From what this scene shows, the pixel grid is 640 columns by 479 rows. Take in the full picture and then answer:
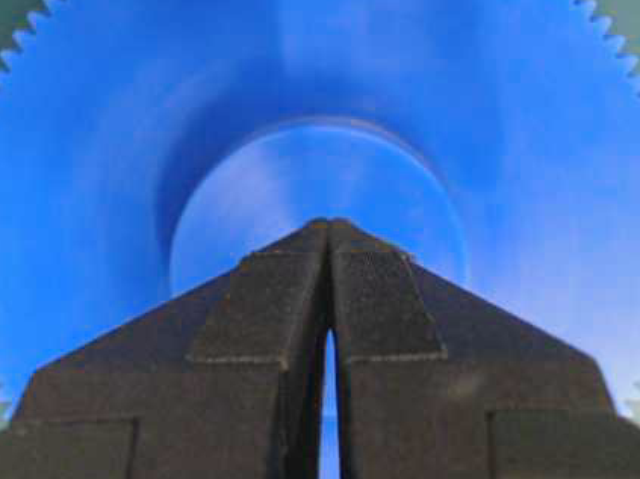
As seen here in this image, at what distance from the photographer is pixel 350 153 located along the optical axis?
0.663 feet

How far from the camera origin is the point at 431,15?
7.98 inches

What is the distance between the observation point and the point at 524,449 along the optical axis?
0.281ft

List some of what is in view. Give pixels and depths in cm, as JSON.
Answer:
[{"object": "gear", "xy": [315, 160], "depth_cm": 20.2}]

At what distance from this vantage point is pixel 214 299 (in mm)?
121

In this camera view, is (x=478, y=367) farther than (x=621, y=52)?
No

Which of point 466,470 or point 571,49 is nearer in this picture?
point 466,470

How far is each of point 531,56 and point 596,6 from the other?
0.022 m

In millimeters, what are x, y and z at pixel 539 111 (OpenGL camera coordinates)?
(48, 28, -207)

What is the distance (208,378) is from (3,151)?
0.431ft

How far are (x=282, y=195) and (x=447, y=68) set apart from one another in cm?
4.5

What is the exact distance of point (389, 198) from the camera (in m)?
0.204

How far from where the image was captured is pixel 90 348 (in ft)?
0.344

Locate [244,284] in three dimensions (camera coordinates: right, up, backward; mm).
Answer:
(-10, -6, -126)

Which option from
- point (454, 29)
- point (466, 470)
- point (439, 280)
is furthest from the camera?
point (454, 29)

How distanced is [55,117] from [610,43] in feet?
0.396

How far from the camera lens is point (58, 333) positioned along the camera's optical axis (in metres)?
0.220

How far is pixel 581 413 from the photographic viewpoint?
3.38 inches
